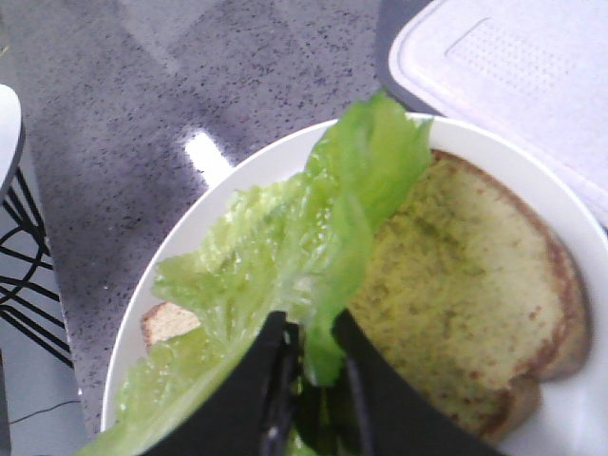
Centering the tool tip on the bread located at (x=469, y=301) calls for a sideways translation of 0.046m right.
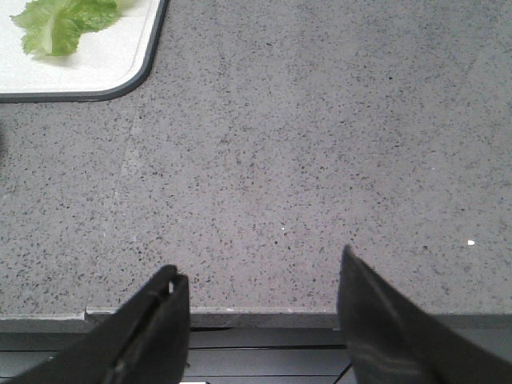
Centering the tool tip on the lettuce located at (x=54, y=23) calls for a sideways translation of 0.205m left.
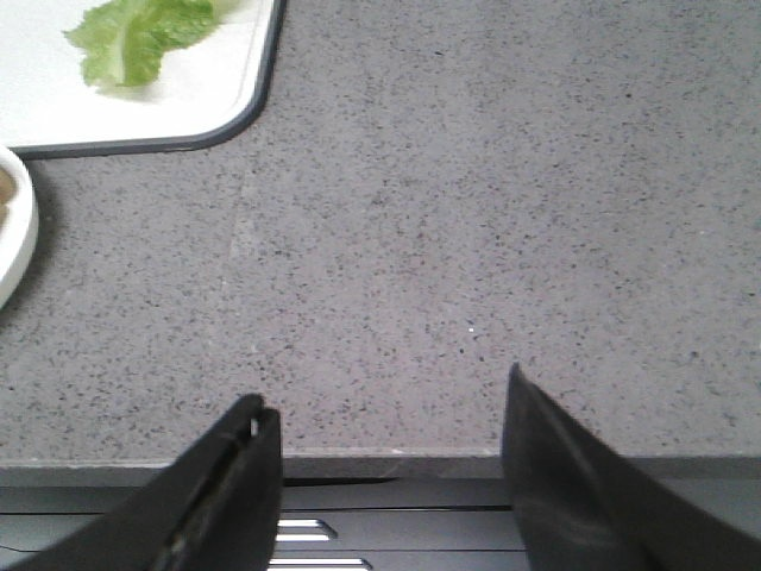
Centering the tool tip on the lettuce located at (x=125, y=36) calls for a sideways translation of 0.180m left.
